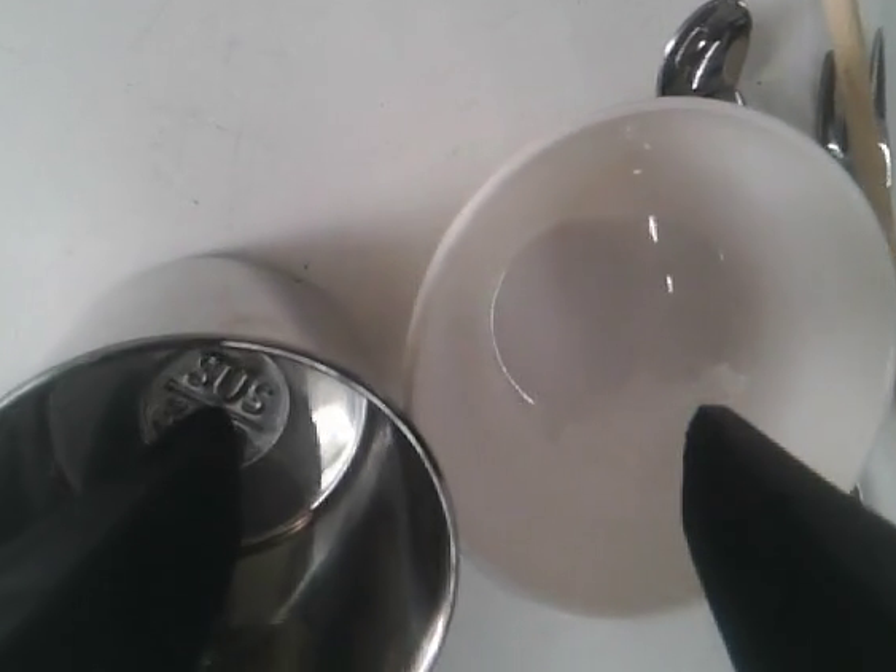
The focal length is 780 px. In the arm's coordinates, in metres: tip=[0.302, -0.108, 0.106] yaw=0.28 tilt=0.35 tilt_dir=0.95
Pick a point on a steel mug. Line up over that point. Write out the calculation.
Steel mug: at (342, 451)
Where the gripper would land: (367, 329)
Error right in the picture ≈ -0.007 m
Error up in the picture ≈ -0.032 m
Picture right, in the arm's axes = (cos(yaw), sin(yaw)) = (cos(0.28), sin(0.28)) = (0.961, 0.276)
Picture up, in the arm's axes = (-sin(yaw), cos(yaw)) = (-0.276, 0.961)
Move = error right × picture right + error up × picture up = -0.007 × (0.961, 0.276) + (-0.032) × (-0.276, 0.961) = (0.002, -0.033) m
Target = tip + move = (0.302, -0.108) + (0.002, -0.033) = (0.304, -0.141) m
Distance to move = √(0.002² + (-0.033)²) = 0.033 m
Lined up to begin with (within 0.02 m)? 0.033 ≥ 0.02, so no
